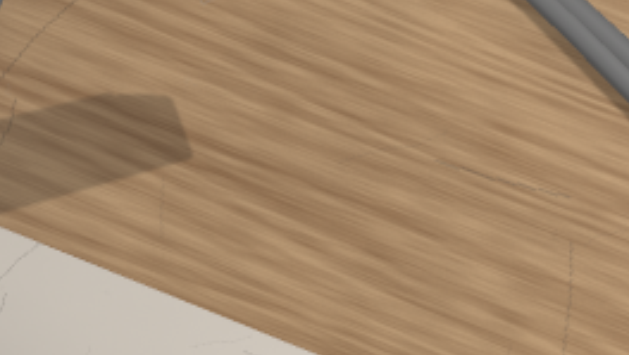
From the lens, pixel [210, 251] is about 262 millimetres away.
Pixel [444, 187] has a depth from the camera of 250 millimetres.
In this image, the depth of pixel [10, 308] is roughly 274 millimetres.
